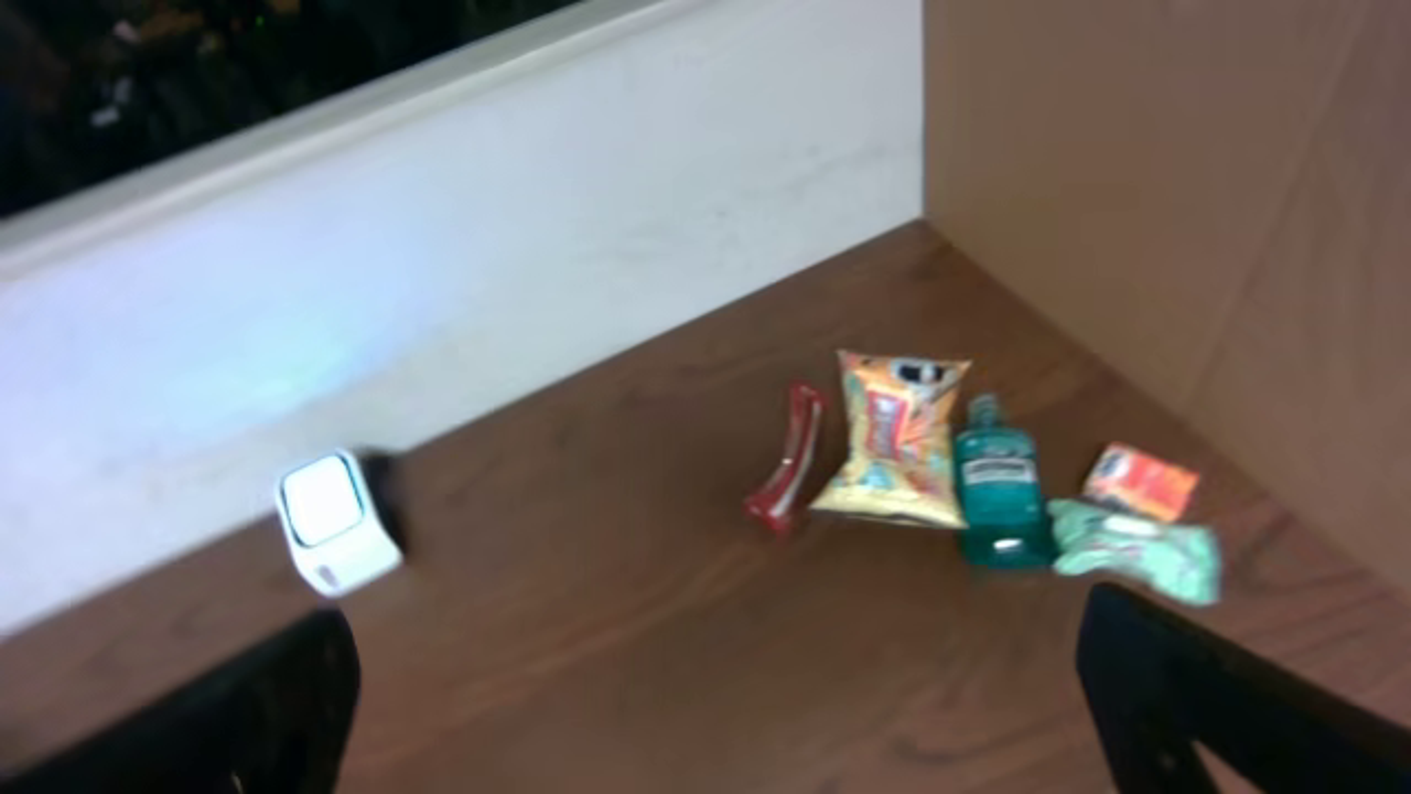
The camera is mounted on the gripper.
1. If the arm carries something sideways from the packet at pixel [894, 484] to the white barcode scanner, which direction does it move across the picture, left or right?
Left
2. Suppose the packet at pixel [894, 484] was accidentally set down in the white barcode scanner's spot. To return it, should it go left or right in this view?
Right
